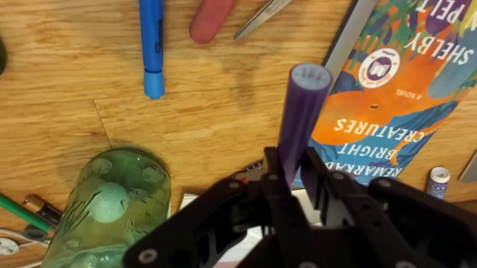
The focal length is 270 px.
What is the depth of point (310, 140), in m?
0.278
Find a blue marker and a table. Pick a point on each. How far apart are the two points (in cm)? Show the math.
Blue marker: pixel (152, 41), depth ≈ 21.3 cm
Table: pixel (208, 111), depth ≈ 28.1 cm
Gap across the image ≈ 6.1 cm
Depth gap = 28.1 - 21.3 = 6.8 cm
Total distance = √(gap across the image² + depth gap²) = √(6.1² + 6.8²) = 9.1 cm
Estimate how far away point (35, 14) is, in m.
0.204
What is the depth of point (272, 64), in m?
0.259
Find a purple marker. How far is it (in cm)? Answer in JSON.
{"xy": [304, 107], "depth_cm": 12.1}
